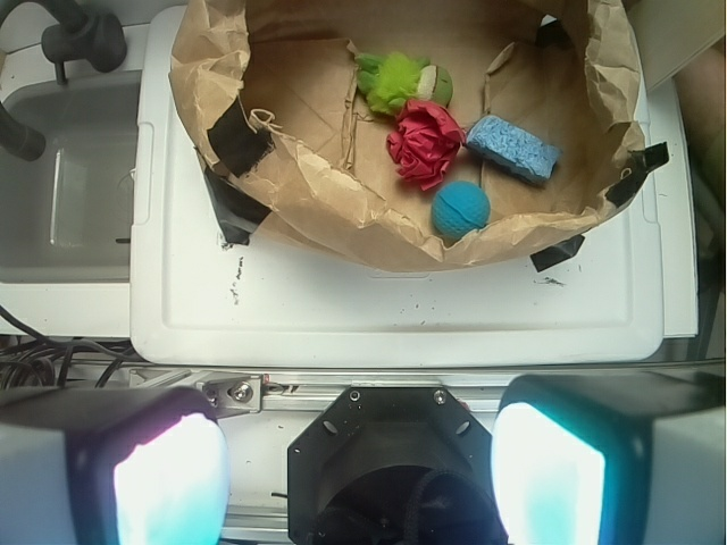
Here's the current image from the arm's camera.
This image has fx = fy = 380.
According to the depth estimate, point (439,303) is 27.7 centimeters from the camera.
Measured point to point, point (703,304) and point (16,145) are 52.2 centimeters apart.
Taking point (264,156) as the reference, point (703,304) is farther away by 10.9 centimeters.
